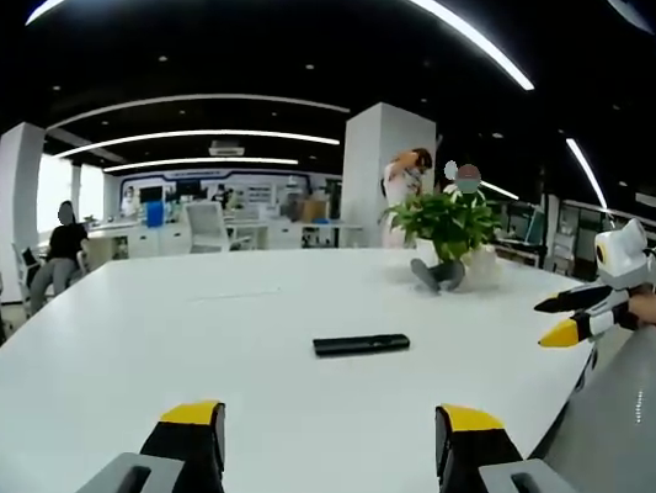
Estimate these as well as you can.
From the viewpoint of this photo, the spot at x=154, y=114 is 2.91m away.
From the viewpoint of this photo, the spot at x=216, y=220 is 1.92m away.
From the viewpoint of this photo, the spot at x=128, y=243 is 2.03m away.
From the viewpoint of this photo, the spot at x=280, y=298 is 0.58m away.
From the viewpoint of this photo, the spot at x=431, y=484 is 0.14m away.
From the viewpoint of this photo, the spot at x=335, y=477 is 0.15m away.
